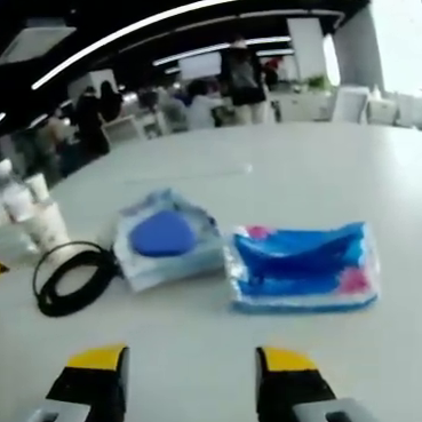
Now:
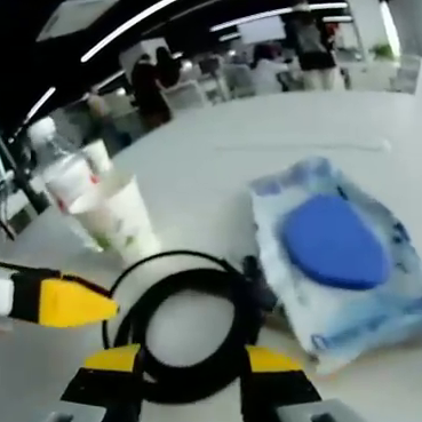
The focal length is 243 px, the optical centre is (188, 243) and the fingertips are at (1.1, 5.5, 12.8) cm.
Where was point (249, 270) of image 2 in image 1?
[109, 251]
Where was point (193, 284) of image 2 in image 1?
[85, 261]
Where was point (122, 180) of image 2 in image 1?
[51, 202]
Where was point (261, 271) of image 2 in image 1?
[114, 251]
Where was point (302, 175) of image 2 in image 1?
[153, 200]
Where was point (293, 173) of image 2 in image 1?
[146, 200]
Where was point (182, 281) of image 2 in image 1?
[79, 260]
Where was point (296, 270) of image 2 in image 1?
[135, 251]
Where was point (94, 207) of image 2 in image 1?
[31, 217]
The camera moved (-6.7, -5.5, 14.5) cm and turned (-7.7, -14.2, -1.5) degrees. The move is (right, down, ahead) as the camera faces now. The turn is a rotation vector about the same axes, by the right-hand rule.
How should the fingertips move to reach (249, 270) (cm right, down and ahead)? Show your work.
Match in image 1: (109, 251)
Lens distortion: too large to triangulate
Depth ≈ 17.0 cm
Right of the camera ≈ 4.4 cm
Down from the camera ≈ 2.0 cm
Offset = (right, down, depth) - fingertips = (4.4, 2.0, 17.0) - (1.1, 5.5, 12.8) = (3.3, -3.5, 4.2) cm
Between the fingers? no
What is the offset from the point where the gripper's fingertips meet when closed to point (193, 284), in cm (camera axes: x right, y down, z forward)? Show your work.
Match in image 1: (85, 261)
Lens distortion: small
Without the rotation = (85, 261) rotated by (7.7, 14.2, 1.5) degrees = (151, 226)
Parallax in y = 226 - 284 = -58 px
Pixels from centre = 226 - 243 = -17 px
Depth = (focal length * move down - pixels from centre * move ahead) / parallax = (243 * (-5.5) - (-17) * 14.5) / (-58) = (-1336.5 - (-246.5)) / (-58) = -1090 / (-58) = 18.8 cm
Right of the camera = (x - centre x) * depth / focal length = (193 - 188) * 18.8 / 243 = 0.4 cm
Down from the camera = (y - centre y) * depth / focal length = (284 - 243) * 18.8 / 243 = 3.2 cm
Offset = (right, down, depth) - fingertips = (0.4, 3.2, 18.8) - (1.1, 5.5, 12.8) = (-0.7, -2.3, 6.0) cm
Between the fingers? no
